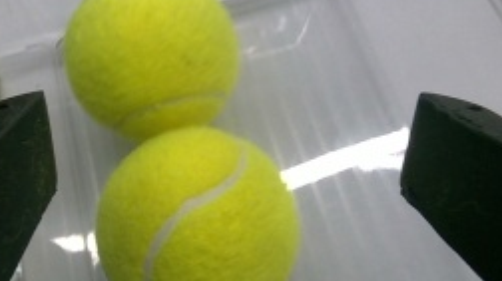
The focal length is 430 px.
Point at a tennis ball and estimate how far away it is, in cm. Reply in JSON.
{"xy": [196, 222], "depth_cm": 12.7}
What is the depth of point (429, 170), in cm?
9.2
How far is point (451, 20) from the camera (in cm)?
21.5
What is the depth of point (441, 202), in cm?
8.9
